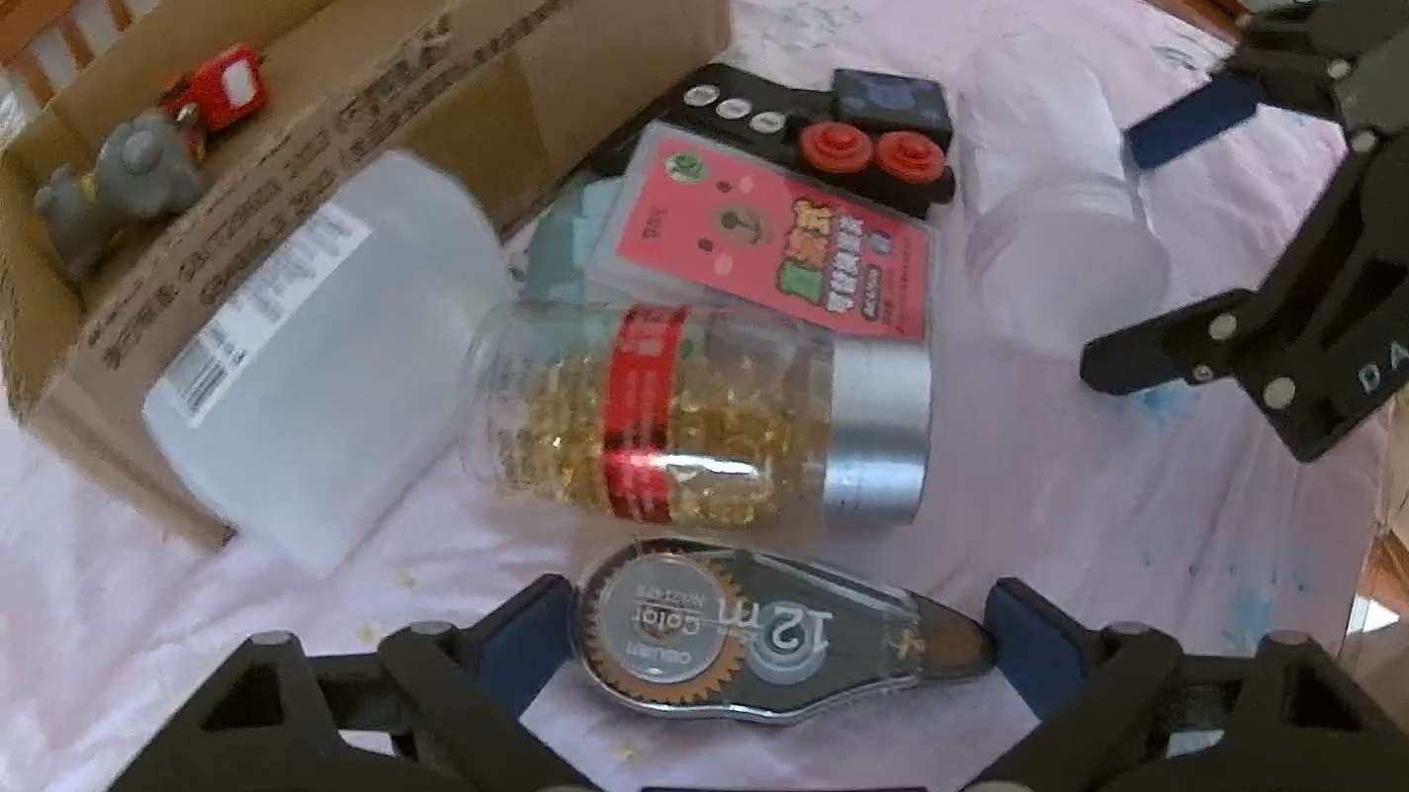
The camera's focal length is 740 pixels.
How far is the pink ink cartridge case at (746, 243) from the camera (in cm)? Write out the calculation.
Real span: about 8.2 cm
Opposite edges: (617, 201), (928, 303)
Span in the image = sqrt((928 - 617)^2 + (303 - 201)^2) = 327 px
Distance from the camera = focal length * real span / span in the image = 740 * 8.2 / 327 = 18.6 cm
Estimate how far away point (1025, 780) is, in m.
0.06
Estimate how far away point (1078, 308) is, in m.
0.17
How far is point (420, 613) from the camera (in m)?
0.15
